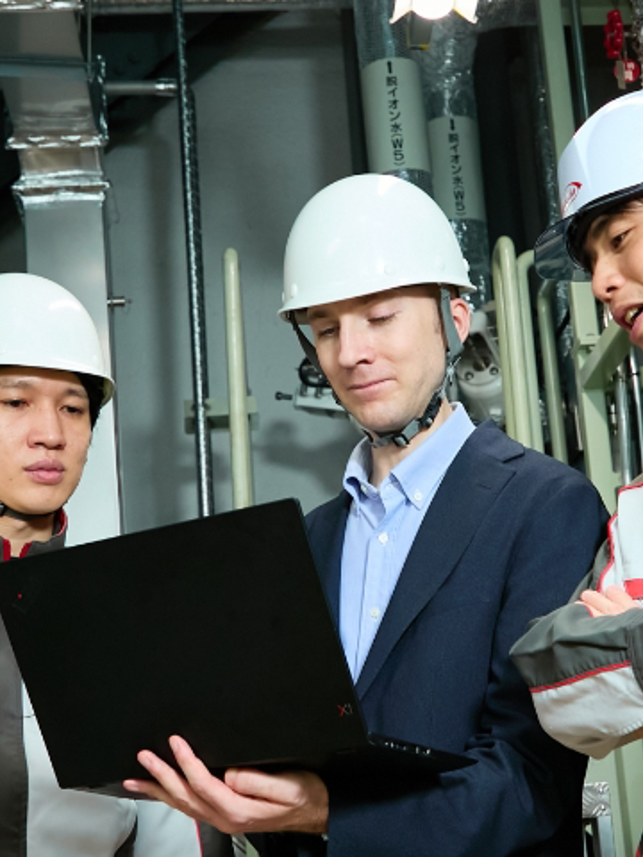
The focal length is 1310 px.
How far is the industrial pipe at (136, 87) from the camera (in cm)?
414.1
